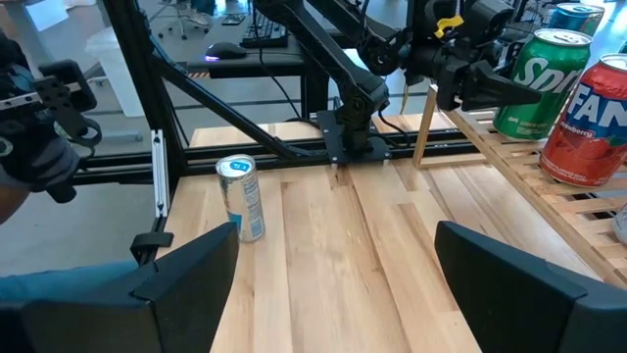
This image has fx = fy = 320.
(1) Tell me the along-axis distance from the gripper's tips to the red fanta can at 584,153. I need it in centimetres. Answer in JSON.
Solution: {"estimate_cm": 20.6}
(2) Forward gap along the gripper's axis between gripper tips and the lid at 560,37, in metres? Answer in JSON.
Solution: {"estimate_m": 0.276}
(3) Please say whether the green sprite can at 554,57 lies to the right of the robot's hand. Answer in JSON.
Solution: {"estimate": true}
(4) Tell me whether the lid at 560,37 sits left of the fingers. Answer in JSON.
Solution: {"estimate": false}
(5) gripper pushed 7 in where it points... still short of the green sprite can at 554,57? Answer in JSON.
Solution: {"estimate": true}
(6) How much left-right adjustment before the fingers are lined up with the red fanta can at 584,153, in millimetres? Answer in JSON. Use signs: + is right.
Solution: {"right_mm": 261}
